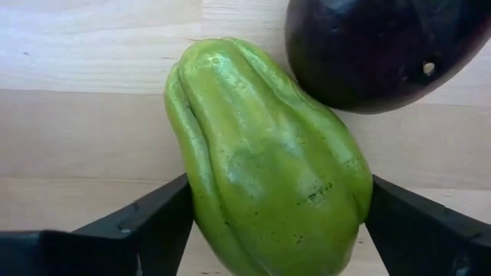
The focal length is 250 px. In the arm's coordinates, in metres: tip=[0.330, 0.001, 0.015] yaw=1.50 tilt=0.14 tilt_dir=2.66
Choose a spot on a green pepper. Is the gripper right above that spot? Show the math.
Green pepper: at (277, 167)
Spot straight below the gripper: (270, 183)
Offset right in the picture: about -0.001 m
Offset up in the picture: about 0.017 m
Picture right, in the arm's axes = (cos(yaw), sin(yaw)) = (cos(1.50), sin(1.50)) = (0.071, 0.997)
Picture up, in the arm's axes = (-sin(yaw), cos(yaw)) = (-0.997, 0.071)
Move = offset right * picture right + offset up * picture up = -0.001 * (0.071, 0.997) + 0.017 * (-0.997, 0.071) = (-0.017, 0.000) m
Goal = tip + move = (0.330, 0.001) + (-0.017, 0.000) = (0.313, 0.001) m
Distance to move = sqrt((-0.017)^2 + 0.000^2) = 0.017 m
Lined up (within 0.02 m)? 0.017 < 0.02, so yes
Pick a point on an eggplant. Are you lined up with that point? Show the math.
Eggplant: at (377, 50)
Spot straight below the gripper: (270, 183)
Offset right in the picture: about 0.026 m
Offset up in the picture: about 0.053 m
Picture right, in the arm's axes = (cos(yaw), sin(yaw)) = (cos(1.50), sin(1.50)) = (0.071, 0.997)
Picture up, in the arm's axes = (-sin(yaw), cos(yaw)) = (-0.997, 0.071)
Move = offset right * picture right + offset up * picture up = 0.026 * (0.071, 0.997) + 0.053 * (-0.997, 0.071) = (-0.051, 0.030) m
Goal = tip + move = (0.330, 0.001) + (-0.051, 0.030) = (0.279, 0.031) m
Distance to move = sqrt((-0.051)^2 + 0.030^2) = 0.059 m
Lined up (within 0.02 m)? 0.059 >= 0.02, so no
